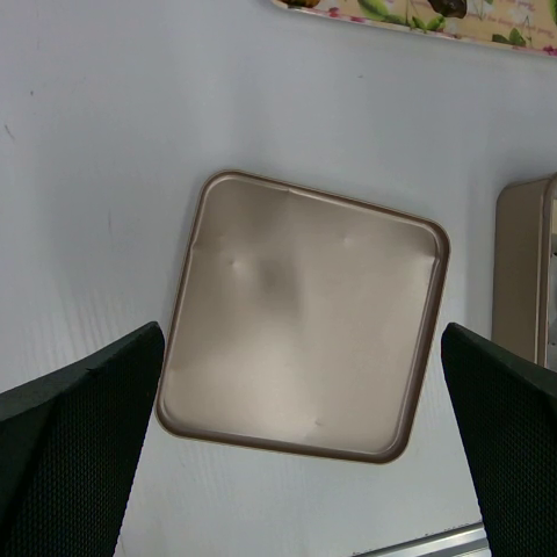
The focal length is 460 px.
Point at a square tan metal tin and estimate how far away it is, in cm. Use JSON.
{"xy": [299, 342], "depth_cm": 33.0}
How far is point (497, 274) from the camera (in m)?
0.351
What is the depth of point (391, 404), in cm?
34.6
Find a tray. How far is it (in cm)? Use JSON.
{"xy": [528, 26], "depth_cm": 35.1}
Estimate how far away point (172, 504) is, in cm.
31.7
